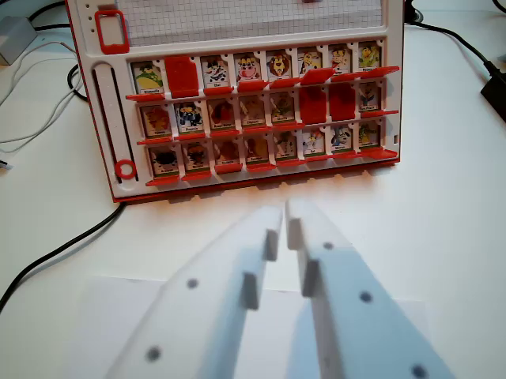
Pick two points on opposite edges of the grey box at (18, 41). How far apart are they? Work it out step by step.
Physical size ≈ 6.3 cm
Edge pixels: (18, 16), (18, 56)
Apparent size = 56 − 16 = 40 px
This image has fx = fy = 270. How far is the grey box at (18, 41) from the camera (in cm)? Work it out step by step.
Depth = focal length × physical size / apparent size = 270 × 6.3 / 40 = 42.5 cm
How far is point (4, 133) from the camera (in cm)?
33.1
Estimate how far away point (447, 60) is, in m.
0.408
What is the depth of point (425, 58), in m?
0.411
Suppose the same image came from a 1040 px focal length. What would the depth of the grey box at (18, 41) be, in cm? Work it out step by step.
Depth = focal length × physical size / apparent size = 1040 × 6.3 / 40 = 163.8 cm
